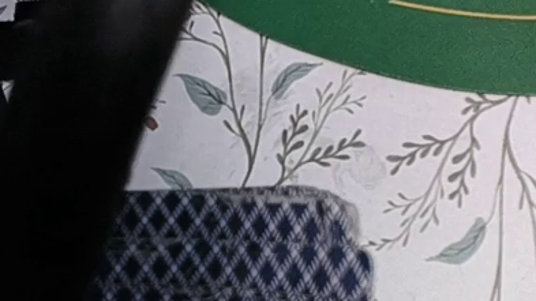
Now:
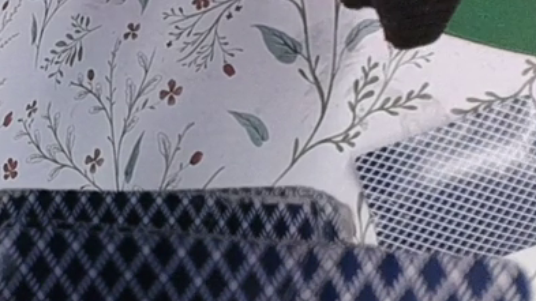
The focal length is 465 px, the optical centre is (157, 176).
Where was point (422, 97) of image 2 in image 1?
[354, 145]
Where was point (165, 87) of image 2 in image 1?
hidden
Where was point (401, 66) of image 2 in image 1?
[332, 112]
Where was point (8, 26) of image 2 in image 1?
out of view
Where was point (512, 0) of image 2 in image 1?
[449, 34]
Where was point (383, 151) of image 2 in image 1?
hidden
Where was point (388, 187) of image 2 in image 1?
hidden
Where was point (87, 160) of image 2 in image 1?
hidden
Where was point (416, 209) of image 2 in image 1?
hidden
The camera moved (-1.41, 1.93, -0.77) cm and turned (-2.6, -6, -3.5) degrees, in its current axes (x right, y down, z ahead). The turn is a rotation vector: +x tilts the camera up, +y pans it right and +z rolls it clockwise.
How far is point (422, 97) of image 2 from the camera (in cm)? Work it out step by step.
Match in image 1: (354, 145)
Lens distortion: too large to triangulate
Depth ≈ 18.1 cm
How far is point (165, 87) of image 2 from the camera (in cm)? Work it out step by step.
Match in image 1: hidden, so can't triangulate
Depth ≈ 25.7 cm
